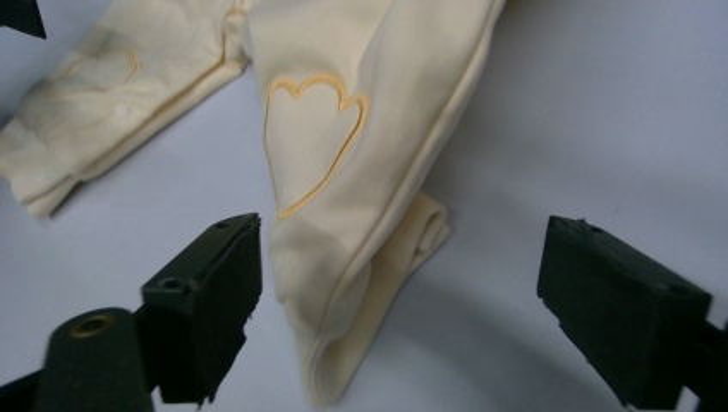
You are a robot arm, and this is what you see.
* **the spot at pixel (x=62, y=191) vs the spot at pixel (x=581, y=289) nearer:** The spot at pixel (x=581, y=289)
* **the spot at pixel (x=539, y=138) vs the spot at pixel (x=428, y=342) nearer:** The spot at pixel (x=428, y=342)
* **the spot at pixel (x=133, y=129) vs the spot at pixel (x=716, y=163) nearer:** The spot at pixel (x=716, y=163)
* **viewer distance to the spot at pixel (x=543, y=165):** 14.6 cm
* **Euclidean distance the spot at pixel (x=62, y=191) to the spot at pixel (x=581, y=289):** 25.9 cm
